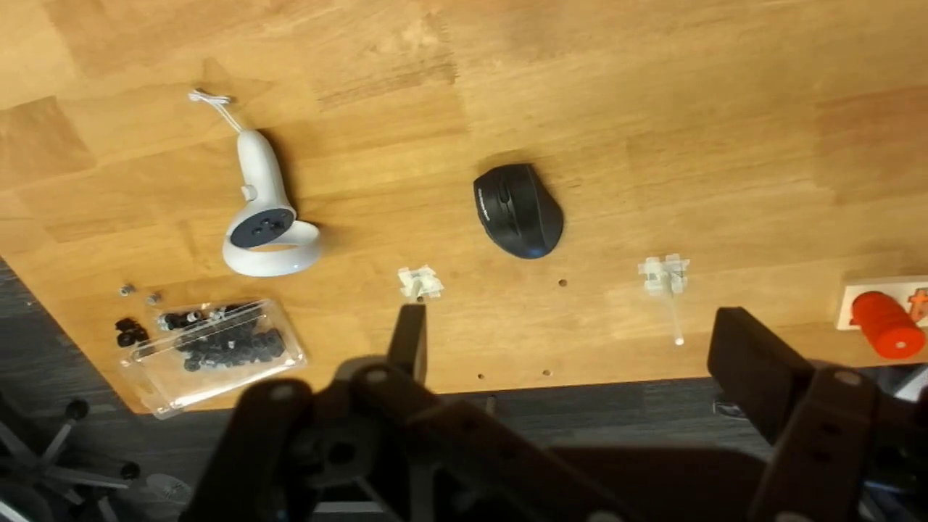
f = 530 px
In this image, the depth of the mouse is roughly 480 millimeters.
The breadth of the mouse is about 67 millimeters.
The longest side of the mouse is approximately 96 millimeters.
